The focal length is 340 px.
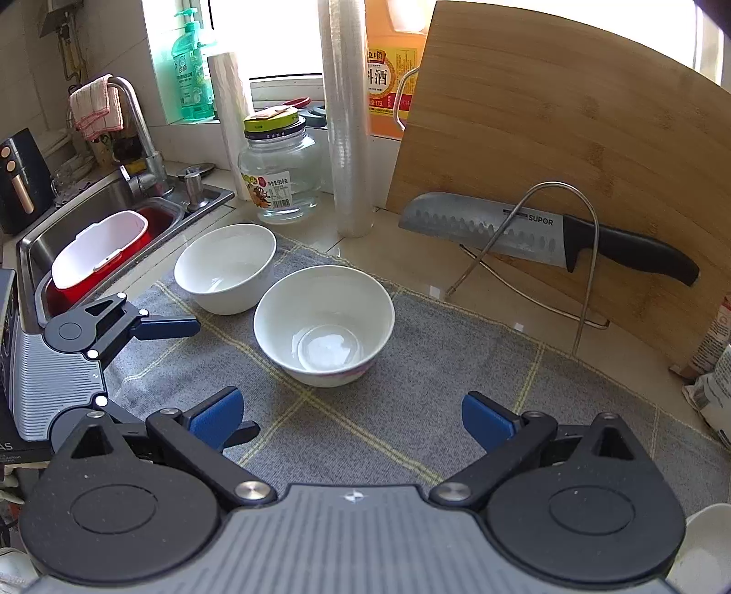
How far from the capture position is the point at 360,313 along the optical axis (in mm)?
294

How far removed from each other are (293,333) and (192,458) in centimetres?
23.0

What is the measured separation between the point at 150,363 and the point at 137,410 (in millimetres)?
56

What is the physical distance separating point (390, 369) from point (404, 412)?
0.043m

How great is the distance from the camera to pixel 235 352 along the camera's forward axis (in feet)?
0.956

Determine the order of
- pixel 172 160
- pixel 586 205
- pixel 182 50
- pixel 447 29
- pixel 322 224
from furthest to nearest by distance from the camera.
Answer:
pixel 172 160 → pixel 182 50 → pixel 322 224 → pixel 447 29 → pixel 586 205

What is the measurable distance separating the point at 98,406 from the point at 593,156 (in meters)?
0.388

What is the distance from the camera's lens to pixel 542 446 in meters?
0.072

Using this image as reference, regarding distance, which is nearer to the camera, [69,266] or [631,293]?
[631,293]

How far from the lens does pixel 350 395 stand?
26.8cm

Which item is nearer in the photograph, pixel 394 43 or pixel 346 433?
pixel 346 433

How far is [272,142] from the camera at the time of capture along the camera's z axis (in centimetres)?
37.8

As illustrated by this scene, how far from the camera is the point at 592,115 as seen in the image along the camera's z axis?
0.633 feet

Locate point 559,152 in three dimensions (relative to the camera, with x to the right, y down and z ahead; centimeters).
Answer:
(17.3, -13.4, 22.5)

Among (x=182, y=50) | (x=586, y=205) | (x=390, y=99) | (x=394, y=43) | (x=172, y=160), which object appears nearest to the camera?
(x=586, y=205)

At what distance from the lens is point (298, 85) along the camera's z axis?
524 millimetres

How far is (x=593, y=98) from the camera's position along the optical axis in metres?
0.187

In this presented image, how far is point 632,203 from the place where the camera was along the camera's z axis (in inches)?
7.72

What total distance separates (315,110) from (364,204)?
217 mm

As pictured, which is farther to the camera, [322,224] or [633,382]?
[322,224]

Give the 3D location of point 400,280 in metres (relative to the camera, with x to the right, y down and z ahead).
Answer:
(0.049, -0.034, 0.357)

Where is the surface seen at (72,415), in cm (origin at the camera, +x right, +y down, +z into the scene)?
(-15.3, 5.6, 13.2)

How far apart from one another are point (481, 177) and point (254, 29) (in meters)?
0.628
